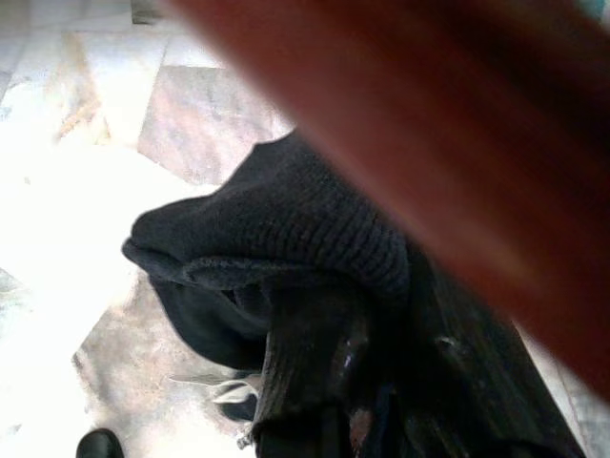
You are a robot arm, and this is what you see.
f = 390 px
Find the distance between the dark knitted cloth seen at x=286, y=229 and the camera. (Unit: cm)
6.2 centimeters.
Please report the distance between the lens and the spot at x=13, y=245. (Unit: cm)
73.0 centimeters.
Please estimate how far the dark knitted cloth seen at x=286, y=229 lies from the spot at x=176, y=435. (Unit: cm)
69.0 centimeters.
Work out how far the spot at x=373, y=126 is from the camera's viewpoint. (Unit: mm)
83 millimeters.
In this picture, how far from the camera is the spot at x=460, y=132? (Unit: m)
0.080 meters.
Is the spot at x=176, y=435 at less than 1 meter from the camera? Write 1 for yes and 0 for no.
1
